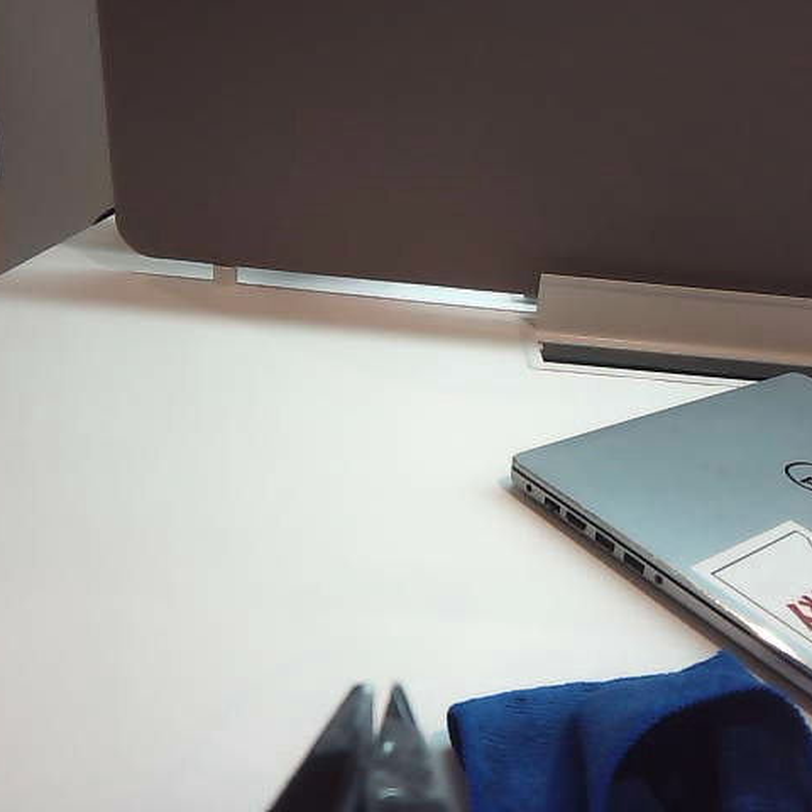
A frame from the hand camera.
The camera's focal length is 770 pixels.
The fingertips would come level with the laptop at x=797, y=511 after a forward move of 30cm.
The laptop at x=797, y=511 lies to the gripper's right.
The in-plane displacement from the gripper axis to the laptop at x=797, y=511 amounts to 20cm to the right and 19cm down.
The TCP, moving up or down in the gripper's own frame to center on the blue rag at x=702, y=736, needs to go 14cm down.
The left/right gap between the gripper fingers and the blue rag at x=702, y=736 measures 9cm to the right.
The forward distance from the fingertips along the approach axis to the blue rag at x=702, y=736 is 11cm.
